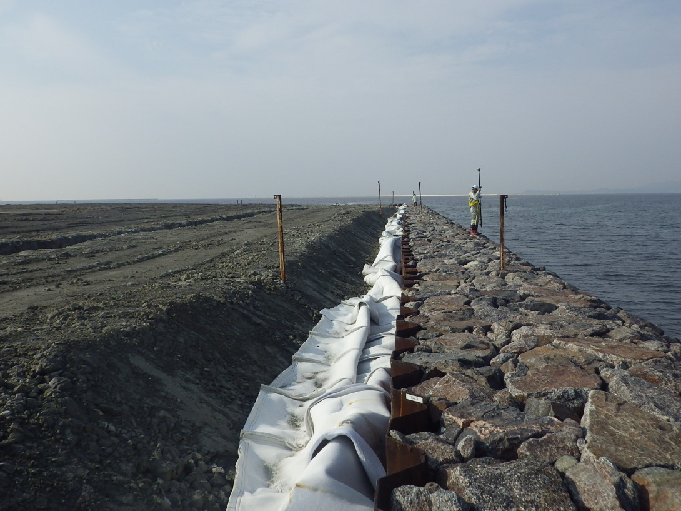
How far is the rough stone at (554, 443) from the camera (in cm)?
272.3
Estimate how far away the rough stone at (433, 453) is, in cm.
282.2
